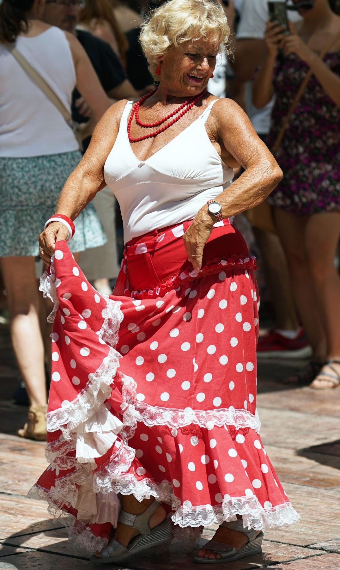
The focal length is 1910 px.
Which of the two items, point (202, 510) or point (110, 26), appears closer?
point (202, 510)

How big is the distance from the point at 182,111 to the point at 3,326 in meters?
9.71

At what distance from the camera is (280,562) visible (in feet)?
21.6

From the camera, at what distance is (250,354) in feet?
22.2

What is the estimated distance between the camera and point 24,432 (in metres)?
9.88

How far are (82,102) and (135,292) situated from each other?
13.2ft

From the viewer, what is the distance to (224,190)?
6.48 meters

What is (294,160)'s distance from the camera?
12.1m

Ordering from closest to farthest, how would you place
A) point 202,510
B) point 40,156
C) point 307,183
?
point 202,510
point 40,156
point 307,183

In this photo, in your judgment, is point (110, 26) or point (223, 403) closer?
point (223, 403)

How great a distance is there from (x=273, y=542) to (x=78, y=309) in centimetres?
130

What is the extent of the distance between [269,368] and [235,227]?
6.51 m

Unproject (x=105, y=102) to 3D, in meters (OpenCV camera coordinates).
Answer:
(-0.35, -0.99, 10.34)

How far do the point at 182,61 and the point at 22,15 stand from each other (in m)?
3.13

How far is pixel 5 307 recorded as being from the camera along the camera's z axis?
1764 centimetres

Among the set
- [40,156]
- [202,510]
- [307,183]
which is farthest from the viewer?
[307,183]

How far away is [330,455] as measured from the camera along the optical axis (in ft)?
30.2

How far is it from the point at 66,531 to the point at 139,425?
96cm

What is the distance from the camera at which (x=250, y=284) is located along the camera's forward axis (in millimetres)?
6821

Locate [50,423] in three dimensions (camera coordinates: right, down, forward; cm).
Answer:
(-39, 45, 618)

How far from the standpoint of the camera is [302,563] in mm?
6539

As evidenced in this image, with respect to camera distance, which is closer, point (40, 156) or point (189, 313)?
point (189, 313)

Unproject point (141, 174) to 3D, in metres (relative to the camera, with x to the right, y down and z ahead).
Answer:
(-0.10, -0.39, 6.77)
